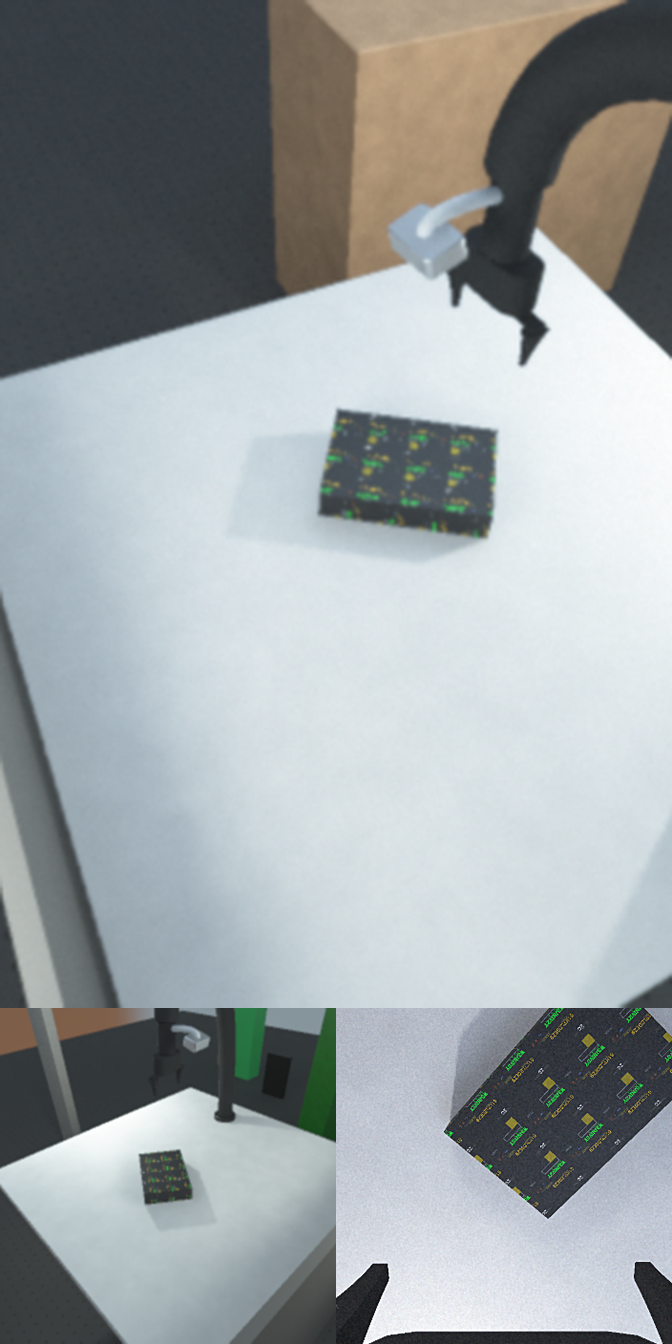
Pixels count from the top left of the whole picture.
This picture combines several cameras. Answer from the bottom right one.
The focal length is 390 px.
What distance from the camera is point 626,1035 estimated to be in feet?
1.12

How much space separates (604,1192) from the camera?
1.473 ft

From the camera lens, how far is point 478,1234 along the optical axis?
47.0 centimetres

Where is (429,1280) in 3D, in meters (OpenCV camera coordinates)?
(-0.094, 0.130, 0.495)

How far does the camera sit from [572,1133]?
1.237ft

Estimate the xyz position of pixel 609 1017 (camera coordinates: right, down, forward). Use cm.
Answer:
(9.4, -14.1, 33.7)

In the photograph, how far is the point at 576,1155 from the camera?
385mm

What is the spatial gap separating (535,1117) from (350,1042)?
0.20 m

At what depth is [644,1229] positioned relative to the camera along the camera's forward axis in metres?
0.47

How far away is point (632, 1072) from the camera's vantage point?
0.35m

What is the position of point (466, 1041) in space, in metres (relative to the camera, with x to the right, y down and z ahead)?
(-0.038, -0.138, 0.387)

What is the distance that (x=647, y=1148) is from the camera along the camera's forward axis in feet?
1.41

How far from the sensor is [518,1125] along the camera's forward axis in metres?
0.37
